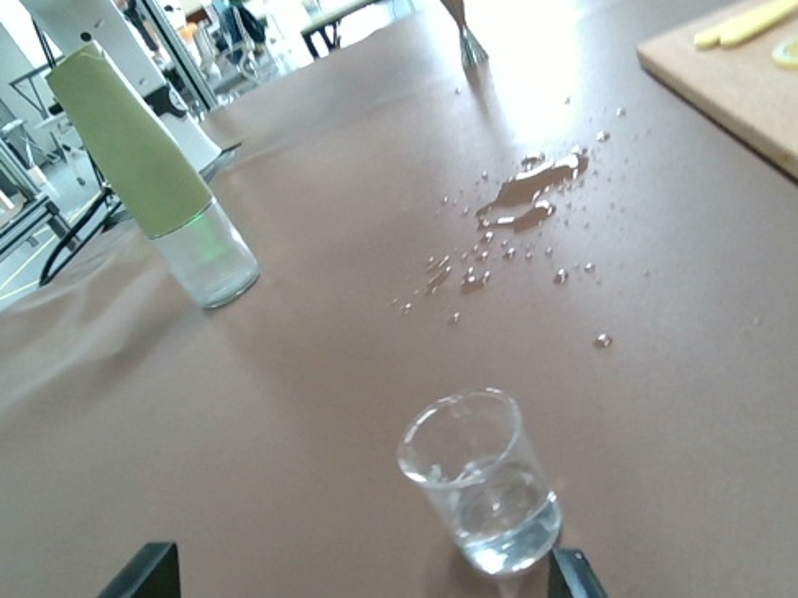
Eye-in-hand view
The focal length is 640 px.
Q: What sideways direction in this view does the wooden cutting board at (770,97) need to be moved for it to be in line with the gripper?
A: left
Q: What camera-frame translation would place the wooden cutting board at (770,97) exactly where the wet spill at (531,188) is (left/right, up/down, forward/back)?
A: left by 5.7 inches, down by 1.6 inches, forward by 3.7 inches
